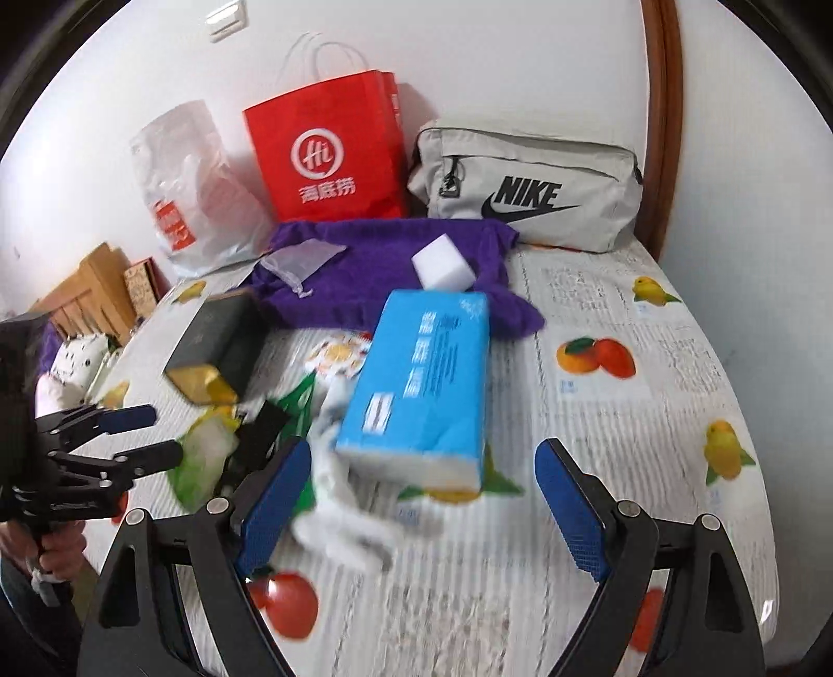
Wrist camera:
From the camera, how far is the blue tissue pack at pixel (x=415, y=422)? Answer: ~7.4 in.
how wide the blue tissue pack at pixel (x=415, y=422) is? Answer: ~3.3 in.
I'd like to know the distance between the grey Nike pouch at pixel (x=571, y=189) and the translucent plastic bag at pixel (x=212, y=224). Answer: ~21.9 in.
